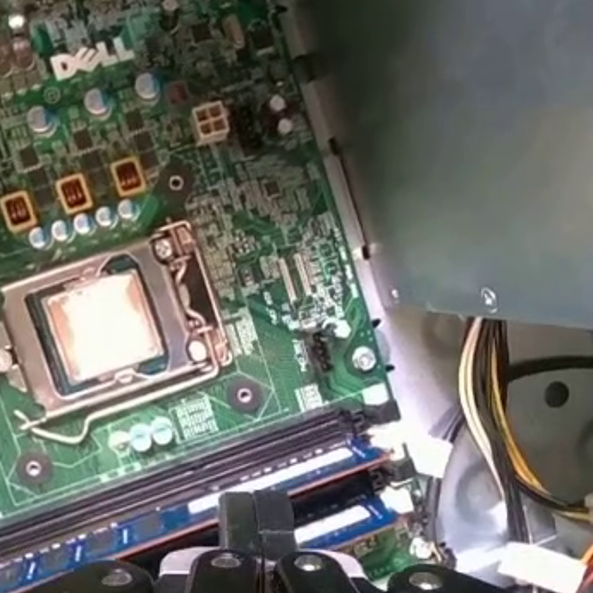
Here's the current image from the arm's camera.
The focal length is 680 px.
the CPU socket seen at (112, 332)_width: 5.1 centimeters.
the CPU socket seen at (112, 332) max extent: 7.3 centimeters.
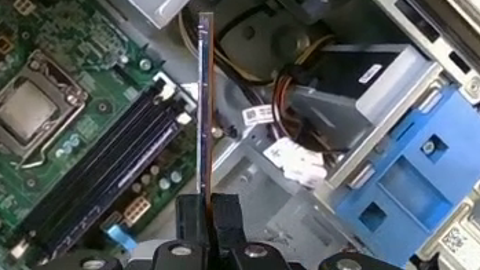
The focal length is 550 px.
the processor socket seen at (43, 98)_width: 6.7 centimeters.
